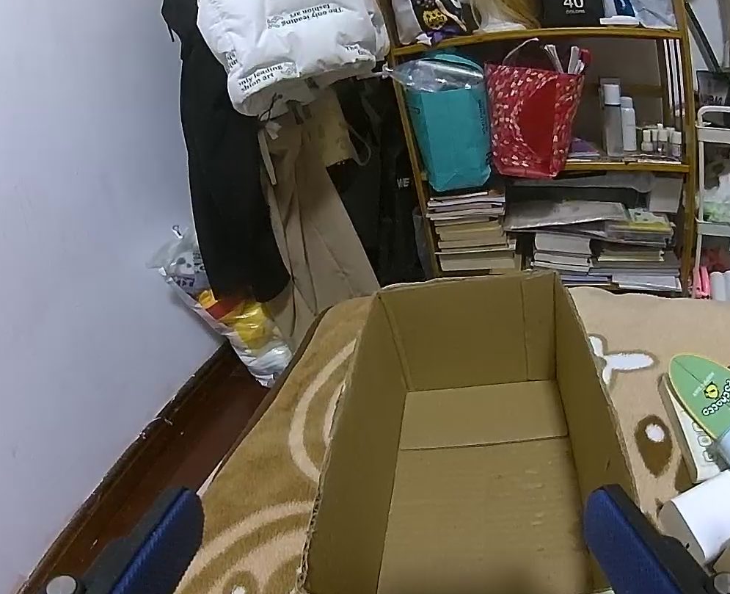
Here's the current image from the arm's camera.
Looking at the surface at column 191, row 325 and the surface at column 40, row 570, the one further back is the surface at column 191, row 325.
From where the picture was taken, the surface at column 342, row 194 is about 1130 mm away.
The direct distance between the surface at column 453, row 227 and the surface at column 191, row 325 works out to 741 mm.
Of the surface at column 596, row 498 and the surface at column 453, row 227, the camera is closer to the surface at column 596, row 498.
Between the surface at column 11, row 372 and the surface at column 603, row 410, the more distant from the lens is the surface at column 11, row 372.
